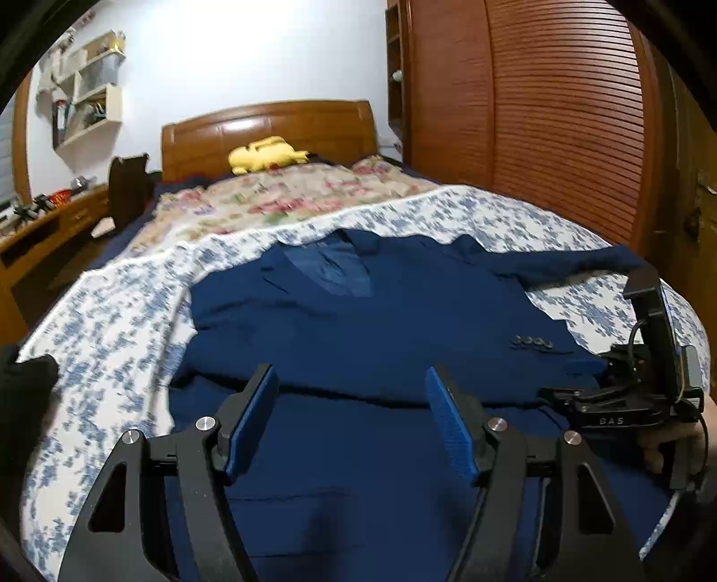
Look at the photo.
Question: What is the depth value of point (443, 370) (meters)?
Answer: ~0.106m

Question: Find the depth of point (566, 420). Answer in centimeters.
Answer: ~16.9cm

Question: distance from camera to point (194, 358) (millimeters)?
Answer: ~237mm

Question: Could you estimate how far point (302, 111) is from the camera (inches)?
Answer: ~53.3in

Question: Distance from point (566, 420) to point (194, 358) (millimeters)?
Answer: ~347mm

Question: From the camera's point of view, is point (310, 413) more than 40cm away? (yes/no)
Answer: no

